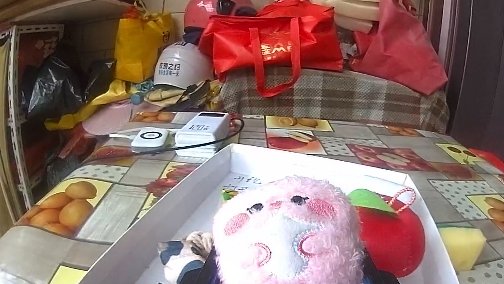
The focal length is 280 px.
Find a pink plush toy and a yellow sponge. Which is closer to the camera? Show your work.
Pink plush toy: pixel (286, 270), depth: about 8.4 cm
Yellow sponge: pixel (461, 247), depth: about 21.9 cm
Compare the depths: 8.4 < 21.9
Closer: pink plush toy
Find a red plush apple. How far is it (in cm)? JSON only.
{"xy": [396, 243], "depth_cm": 17.1}
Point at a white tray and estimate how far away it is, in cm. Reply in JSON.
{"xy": [112, 260], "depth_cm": 16.5}
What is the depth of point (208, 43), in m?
0.72
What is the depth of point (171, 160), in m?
0.40
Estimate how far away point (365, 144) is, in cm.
57.2
